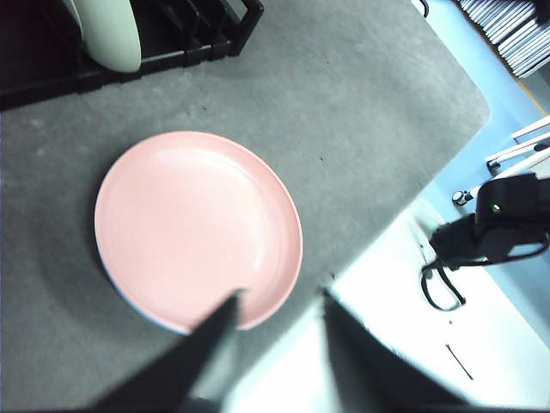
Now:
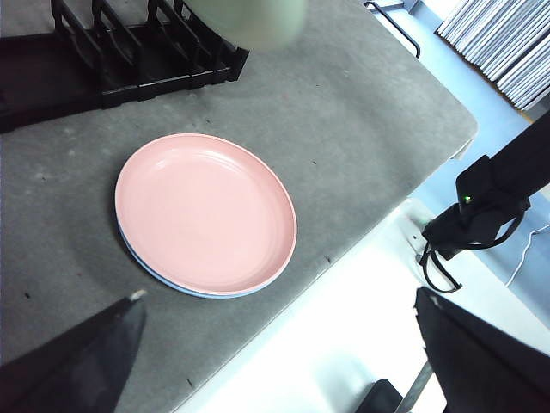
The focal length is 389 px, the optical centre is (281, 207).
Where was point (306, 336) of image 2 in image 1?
[306, 368]
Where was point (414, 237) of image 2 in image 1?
[421, 246]
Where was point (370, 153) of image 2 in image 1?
[381, 146]
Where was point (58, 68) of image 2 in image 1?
[24, 39]
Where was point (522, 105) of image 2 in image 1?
[520, 72]
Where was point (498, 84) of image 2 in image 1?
[499, 48]
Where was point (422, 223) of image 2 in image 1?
[430, 228]
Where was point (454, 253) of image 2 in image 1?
[462, 266]
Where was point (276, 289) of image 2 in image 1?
[276, 314]
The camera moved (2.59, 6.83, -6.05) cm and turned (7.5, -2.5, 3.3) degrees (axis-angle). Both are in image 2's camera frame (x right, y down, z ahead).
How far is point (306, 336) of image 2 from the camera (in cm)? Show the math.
Same point in image 1: (306, 368)
Lens distortion: small
Without the rotation = (306, 368) rotated by (-7.5, 2.5, -3.3) degrees = (337, 430)
Disparity in y = 430 - 336 = 94 px
Pixels from centre = 430 - 207 = 223 px
Depth = (focal length · move down - pixels from centre · move ahead) / disparity = (389 · 6.83 - 223 · (-6.05)) / 94 = (2656.87 - (-1349.15)) / 94 = 4006.02 / 94 = 42.6 cm
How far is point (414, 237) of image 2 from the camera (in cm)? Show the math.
Same point in image 1: (421, 246)
Lens distortion: small
Without the rotation = (421, 246) rotated by (-7.5, 2.5, -3.3) degrees = (447, 291)
Disparity in y = 291 - 237 = 54 px
Pixels from centre = 291 - 207 = 84 px
Depth = (focal length · move down - pixels from centre · move ahead) / disparity = (389 · 6.83 - 84 · (-6.05)) / 54 = (2656.87 - (-508.2)) / 54 = 3165.07 / 54 = 58.6 cm
